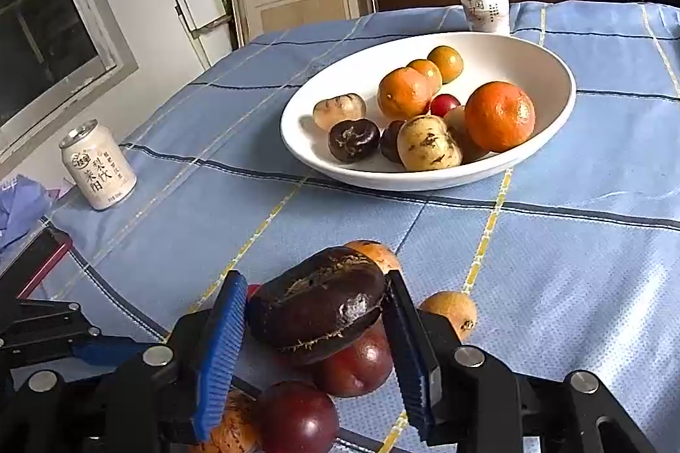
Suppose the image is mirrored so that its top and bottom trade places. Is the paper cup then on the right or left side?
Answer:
right
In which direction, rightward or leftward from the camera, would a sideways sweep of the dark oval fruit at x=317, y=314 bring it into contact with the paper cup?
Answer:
rightward
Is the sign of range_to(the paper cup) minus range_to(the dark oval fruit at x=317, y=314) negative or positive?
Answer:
positive
